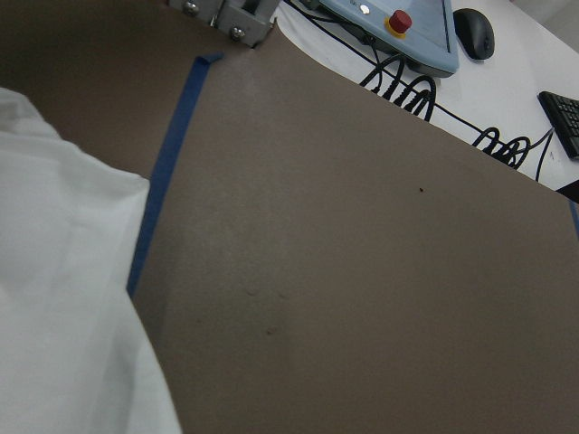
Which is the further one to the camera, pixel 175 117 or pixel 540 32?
pixel 540 32

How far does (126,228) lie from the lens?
0.198 metres

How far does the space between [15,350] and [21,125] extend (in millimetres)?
103

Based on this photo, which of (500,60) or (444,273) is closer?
(444,273)

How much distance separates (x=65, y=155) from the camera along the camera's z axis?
7.83 inches

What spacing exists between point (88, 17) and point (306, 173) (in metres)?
0.156

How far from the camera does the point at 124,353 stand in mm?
175

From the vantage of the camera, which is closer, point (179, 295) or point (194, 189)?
point (179, 295)

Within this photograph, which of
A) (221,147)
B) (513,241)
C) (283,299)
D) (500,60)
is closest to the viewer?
(283,299)

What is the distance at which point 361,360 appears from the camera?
0.764ft

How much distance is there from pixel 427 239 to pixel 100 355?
226mm

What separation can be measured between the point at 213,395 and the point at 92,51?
0.629 feet

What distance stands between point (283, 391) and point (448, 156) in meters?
0.253

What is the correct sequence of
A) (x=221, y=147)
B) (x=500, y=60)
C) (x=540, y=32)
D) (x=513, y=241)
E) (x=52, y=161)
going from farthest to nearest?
(x=540, y=32) → (x=500, y=60) → (x=513, y=241) → (x=221, y=147) → (x=52, y=161)

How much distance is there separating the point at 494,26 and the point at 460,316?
30.45 inches

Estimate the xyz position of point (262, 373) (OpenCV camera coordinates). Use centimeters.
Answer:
(-1.3, 7.6, 20.2)

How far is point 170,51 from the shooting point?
0.846 ft

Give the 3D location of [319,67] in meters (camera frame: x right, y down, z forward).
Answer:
(0.023, -0.116, 0.327)

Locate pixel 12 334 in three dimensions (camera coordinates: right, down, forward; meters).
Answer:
(-0.106, 0.045, 0.159)

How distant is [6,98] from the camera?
0.196m

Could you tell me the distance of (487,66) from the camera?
73.9 centimetres

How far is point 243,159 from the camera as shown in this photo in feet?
0.823

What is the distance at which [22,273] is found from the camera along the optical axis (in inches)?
6.66
